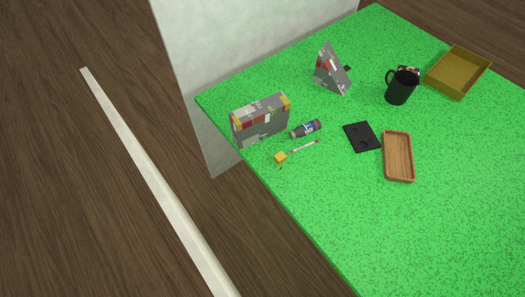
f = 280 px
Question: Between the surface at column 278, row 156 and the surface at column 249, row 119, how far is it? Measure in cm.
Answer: 17.0

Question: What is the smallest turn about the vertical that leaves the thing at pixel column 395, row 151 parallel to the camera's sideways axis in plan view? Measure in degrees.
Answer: 80

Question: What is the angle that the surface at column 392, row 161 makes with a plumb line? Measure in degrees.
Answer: 90

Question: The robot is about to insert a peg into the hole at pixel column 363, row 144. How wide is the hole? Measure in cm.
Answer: 3.2

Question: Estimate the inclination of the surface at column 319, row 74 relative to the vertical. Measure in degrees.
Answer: 0

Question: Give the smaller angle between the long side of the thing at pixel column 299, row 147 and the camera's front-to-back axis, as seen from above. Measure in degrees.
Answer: 64

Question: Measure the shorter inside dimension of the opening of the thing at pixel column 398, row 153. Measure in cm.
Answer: 8.5

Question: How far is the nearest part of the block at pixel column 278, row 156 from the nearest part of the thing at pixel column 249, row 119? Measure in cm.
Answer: 8.5

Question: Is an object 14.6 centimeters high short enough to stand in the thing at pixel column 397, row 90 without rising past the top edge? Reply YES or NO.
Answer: NO

